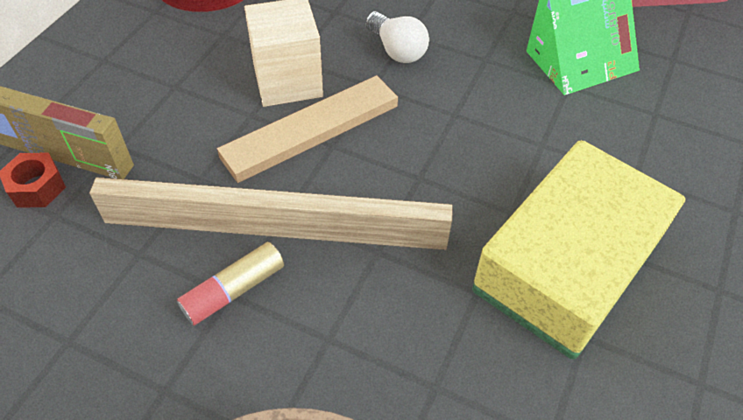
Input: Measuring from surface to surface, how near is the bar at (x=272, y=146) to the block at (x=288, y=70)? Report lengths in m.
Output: Approx. 0.009 m
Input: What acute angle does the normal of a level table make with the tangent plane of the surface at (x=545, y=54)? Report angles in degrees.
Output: Approx. 0°
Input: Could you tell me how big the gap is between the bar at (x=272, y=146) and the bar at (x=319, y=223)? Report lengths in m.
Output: Approx. 0.022 m
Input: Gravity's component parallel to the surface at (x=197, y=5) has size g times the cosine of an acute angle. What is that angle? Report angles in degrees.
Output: Approx. 5°
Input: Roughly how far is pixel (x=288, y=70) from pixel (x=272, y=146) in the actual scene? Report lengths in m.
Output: Approx. 0.045 m
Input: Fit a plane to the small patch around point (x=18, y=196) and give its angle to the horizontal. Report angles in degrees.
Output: Approx. 89°
